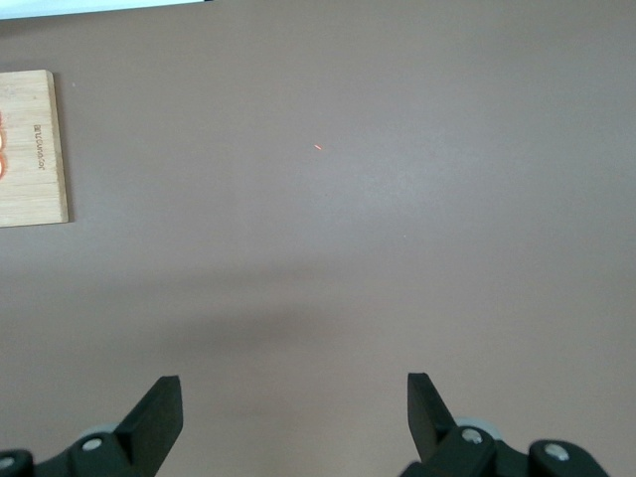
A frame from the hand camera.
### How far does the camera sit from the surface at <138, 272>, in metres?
0.623

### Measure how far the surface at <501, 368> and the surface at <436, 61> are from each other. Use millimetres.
497

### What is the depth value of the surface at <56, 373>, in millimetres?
636

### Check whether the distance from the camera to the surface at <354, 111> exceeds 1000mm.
Nope

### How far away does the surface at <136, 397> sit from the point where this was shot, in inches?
25.0

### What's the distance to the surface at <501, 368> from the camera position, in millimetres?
616

